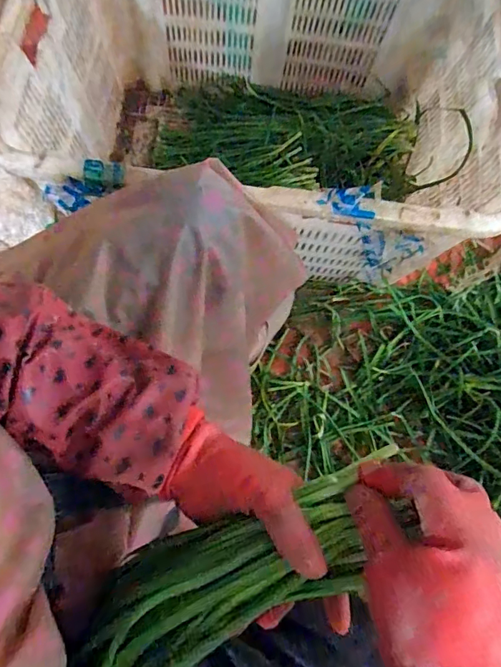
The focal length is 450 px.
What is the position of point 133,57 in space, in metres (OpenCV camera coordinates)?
(-0.230, -0.542, 0.832)

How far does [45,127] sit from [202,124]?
34.2 cm

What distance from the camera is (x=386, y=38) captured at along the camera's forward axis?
756 mm

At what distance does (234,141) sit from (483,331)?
0.568 meters

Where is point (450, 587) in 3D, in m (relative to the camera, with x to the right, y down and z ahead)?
(0.096, 0.122, 0.226)

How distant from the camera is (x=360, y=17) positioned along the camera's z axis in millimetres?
729

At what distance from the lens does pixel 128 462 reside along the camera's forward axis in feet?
0.990

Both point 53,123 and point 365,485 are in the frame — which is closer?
point 365,485

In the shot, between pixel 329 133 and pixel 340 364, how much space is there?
0.424 metres

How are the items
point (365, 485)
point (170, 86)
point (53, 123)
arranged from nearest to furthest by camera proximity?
point (365, 485)
point (53, 123)
point (170, 86)

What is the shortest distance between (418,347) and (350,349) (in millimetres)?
117

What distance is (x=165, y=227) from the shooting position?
40.1cm

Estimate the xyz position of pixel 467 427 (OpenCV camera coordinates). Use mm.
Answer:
(353, 151, 749)

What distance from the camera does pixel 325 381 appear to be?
2.636 ft

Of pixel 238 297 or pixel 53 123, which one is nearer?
pixel 238 297

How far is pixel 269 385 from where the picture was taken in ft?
2.595

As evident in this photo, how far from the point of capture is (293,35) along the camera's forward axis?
0.769 meters

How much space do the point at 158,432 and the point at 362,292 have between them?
0.604 m

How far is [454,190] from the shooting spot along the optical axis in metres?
0.687

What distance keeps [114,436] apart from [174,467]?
4.5 centimetres

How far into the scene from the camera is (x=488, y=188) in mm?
603

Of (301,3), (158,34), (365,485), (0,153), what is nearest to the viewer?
(365,485)
